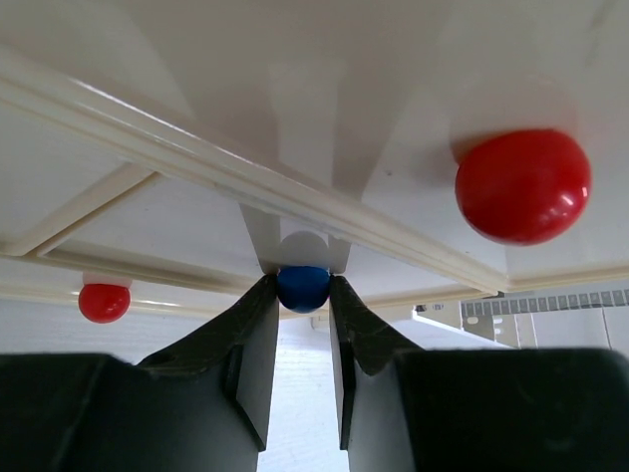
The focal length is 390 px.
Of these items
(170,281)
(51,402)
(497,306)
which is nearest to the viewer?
(51,402)

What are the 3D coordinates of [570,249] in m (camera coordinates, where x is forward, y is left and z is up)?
(0.118, -0.079, -0.004)

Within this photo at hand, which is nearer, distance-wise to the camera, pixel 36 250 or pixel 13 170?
pixel 13 170

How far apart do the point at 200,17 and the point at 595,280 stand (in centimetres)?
16.4

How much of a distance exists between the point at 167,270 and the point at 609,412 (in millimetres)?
129

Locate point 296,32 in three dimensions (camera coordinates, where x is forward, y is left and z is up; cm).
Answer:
(3.7, 0.2, 2.0)

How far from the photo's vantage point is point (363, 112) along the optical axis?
0.050m

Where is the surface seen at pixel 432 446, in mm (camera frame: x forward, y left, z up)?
(30, -9, -16)

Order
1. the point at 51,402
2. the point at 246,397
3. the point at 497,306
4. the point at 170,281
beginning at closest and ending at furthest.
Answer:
the point at 51,402 < the point at 246,397 < the point at 170,281 < the point at 497,306

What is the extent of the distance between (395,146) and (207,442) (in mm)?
56

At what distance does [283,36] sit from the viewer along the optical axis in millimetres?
37

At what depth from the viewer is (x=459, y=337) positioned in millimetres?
321

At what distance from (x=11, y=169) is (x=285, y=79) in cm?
4.9

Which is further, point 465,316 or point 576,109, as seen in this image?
point 465,316

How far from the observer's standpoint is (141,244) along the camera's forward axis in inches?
4.13

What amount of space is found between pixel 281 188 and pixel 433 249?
6.1 cm

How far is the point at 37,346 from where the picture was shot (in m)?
0.172

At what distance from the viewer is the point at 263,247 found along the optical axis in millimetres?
109

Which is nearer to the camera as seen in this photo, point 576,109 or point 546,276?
point 576,109

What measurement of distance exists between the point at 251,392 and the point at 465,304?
32.6 cm

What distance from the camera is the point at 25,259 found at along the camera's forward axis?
10.7cm

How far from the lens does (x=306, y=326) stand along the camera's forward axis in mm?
306

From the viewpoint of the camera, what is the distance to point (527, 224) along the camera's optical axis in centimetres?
5.8
